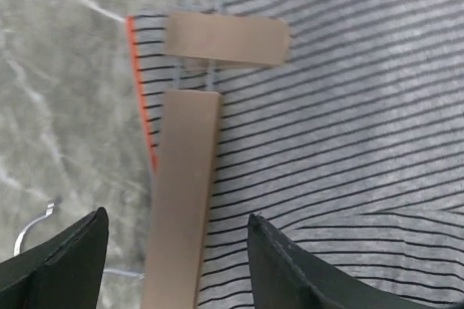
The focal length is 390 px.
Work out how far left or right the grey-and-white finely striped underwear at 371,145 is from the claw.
Should be 4 inches right.
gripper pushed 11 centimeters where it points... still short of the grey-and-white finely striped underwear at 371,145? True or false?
false
